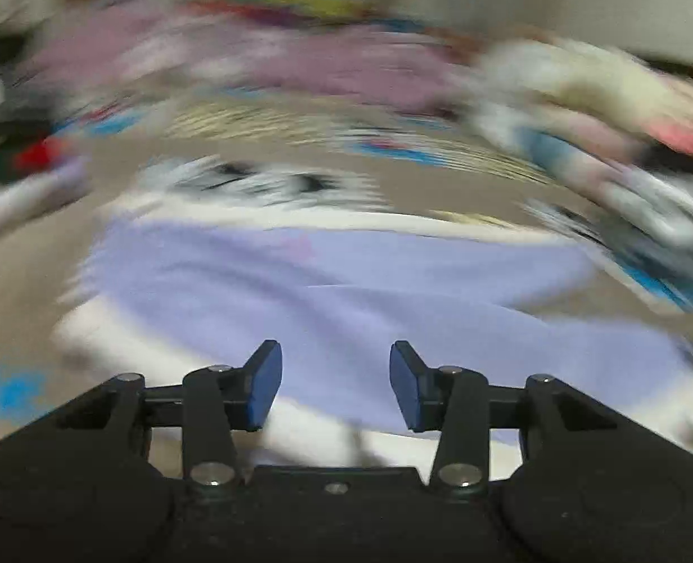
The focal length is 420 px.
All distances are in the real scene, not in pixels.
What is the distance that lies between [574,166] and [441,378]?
98.9 cm

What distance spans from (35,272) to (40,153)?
12.3cm

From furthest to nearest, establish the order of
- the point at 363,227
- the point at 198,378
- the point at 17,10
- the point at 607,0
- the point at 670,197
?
1. the point at 607,0
2. the point at 17,10
3. the point at 670,197
4. the point at 363,227
5. the point at 198,378

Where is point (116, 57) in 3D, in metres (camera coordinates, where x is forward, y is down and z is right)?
(1.063, -0.713, -0.744)

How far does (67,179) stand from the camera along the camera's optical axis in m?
0.323

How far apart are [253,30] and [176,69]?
17.41 inches

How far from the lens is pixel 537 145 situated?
100.0 centimetres

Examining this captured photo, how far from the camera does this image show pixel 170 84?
1.050 meters

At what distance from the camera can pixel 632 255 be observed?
1.719 feet

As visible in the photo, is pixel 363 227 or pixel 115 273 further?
pixel 363 227

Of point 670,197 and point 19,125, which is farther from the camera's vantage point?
point 670,197

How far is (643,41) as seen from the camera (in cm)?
113.8

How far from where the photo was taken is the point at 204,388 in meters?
0.090

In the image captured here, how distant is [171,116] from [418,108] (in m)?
0.907

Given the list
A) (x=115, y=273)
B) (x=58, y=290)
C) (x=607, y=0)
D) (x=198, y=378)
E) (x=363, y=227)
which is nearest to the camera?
(x=198, y=378)

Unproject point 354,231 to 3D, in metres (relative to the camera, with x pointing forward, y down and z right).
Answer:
(0.408, -0.049, 0.008)

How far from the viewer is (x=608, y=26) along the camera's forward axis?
1.284 m

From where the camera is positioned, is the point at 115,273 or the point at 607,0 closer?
the point at 115,273

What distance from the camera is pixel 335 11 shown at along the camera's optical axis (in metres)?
1.468

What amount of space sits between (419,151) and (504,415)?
0.803 meters

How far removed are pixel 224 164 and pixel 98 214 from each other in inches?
8.69

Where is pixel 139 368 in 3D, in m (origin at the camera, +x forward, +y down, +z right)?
(0.199, 0.048, -0.108)

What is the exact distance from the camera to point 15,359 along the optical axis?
0.569 feet
